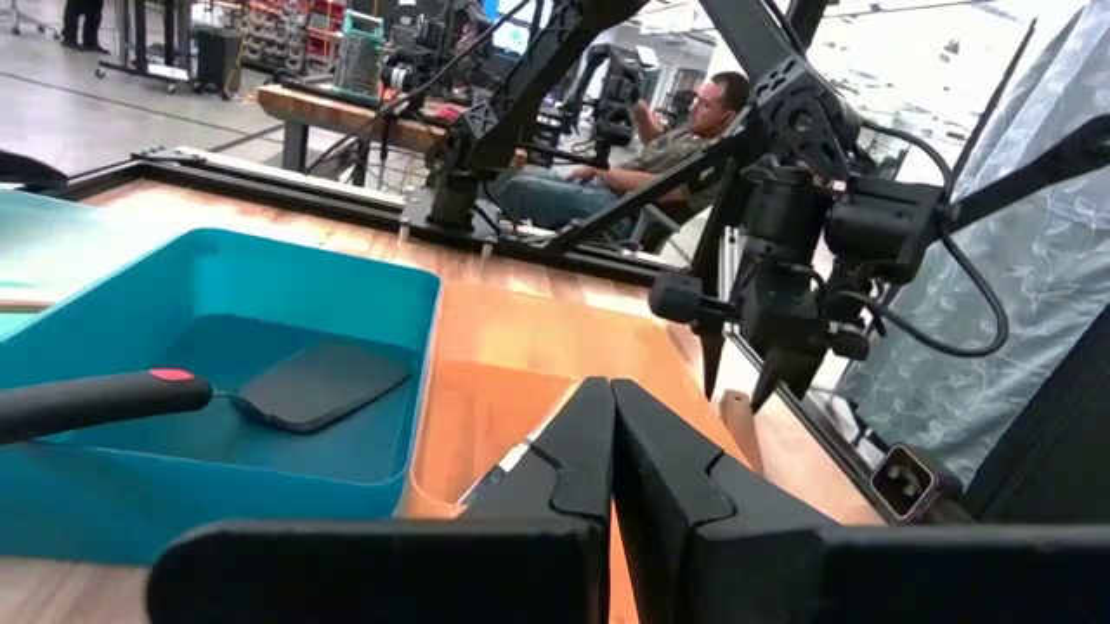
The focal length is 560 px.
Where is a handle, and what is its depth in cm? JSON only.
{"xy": [47, 408], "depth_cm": 20.8}
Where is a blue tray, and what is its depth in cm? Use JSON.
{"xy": [229, 300], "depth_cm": 44.9}
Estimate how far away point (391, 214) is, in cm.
76.7
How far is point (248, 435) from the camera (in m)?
0.34
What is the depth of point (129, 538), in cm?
24.0
